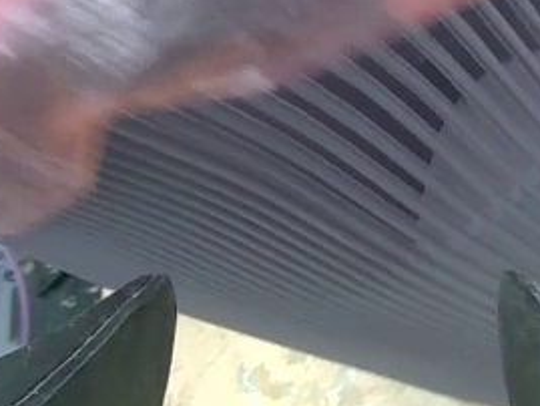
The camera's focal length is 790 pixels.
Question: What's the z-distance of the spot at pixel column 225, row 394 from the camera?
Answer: 0.514m.

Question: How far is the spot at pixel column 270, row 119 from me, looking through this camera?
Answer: 0.147m.

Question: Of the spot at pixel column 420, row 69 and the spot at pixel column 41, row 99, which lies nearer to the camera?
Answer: The spot at pixel column 41, row 99.

